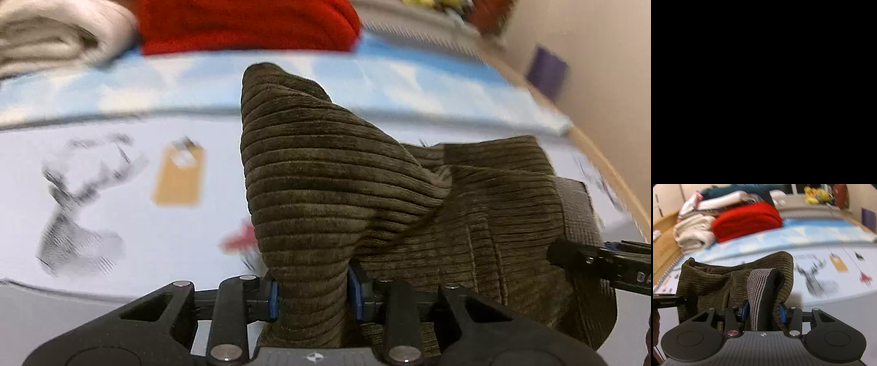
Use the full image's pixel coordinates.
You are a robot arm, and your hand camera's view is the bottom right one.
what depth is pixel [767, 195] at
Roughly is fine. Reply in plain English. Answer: In this image, the depth of pixel [767, 195] is roughly 70 cm.
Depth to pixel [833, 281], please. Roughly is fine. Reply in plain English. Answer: In this image, the depth of pixel [833, 281] is roughly 32 cm.
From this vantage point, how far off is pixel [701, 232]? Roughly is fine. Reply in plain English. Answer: The estimated depth of pixel [701, 232] from the camera is 77 cm.
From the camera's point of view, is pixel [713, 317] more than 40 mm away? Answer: yes
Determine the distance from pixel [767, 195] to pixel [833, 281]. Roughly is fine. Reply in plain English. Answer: The segment joining pixel [767, 195] and pixel [833, 281] has a length of 85 cm.
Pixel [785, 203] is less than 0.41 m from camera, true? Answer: no
